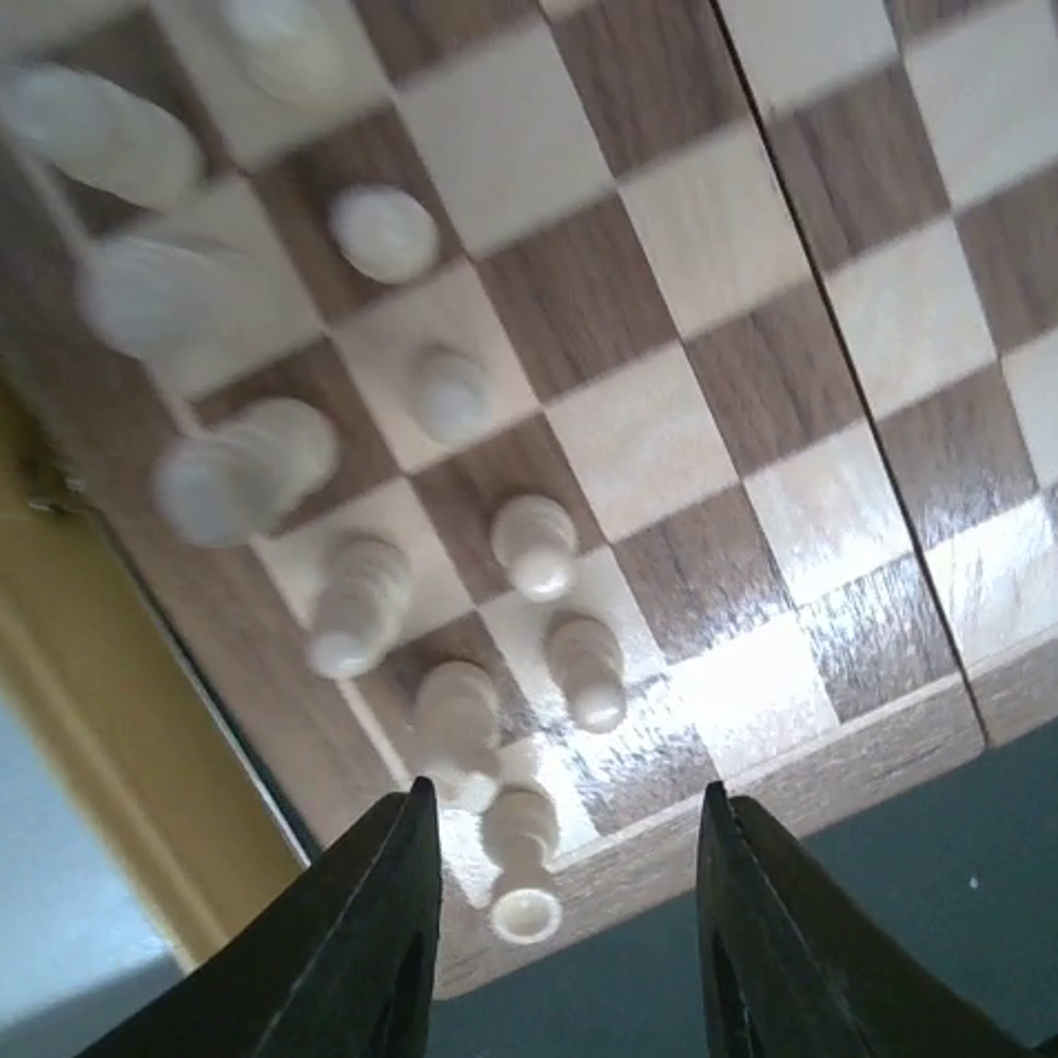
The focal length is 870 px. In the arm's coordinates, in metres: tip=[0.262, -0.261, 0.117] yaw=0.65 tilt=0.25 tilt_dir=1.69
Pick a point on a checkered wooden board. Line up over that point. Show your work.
Checkered wooden board: pixel (954, 145)
Going straight down, the gripper lands at: (522, 604)
Offset right in the picture ~ 0.082 m
Offset up in the picture ~ 0.090 m
Picture right, in the arm's axes = (cos(yaw), sin(yaw)) = (cos(0.65), sin(0.65)) = (0.796, 0.605)
Picture up, in the arm's axes = (-sin(yaw), cos(yaw)) = (-0.605, 0.796)
Move = offset right * picture right + offset up * picture up = 0.082 * (0.796, 0.605) + 0.090 * (-0.605, 0.796) = (0.011, 0.121) m
Goal = tip + move = (0.262, -0.261) + (0.011, 0.121) = (0.273, -0.140) m
Length of the move = sqrt(0.011**2 + 0.121**2) = 0.121 m
Lined up to begin with (within 0.02 m)? 0.121 >= 0.02, so no
